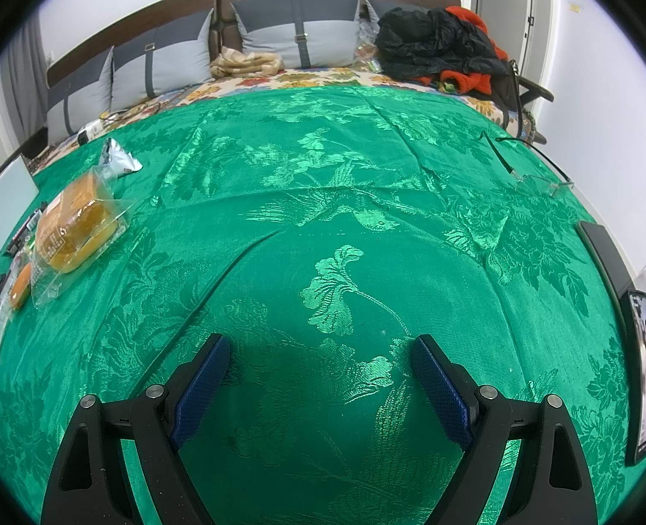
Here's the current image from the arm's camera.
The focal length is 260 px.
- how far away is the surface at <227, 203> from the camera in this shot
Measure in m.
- 0.182 m.
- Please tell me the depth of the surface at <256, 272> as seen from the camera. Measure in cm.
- 14.2 cm.
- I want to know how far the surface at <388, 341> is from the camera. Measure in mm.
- 118 mm.
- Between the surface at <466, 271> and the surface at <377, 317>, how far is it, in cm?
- 6.7 cm.
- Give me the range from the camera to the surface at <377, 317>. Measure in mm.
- 126 mm.
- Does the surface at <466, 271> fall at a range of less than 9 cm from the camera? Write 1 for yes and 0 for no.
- 0
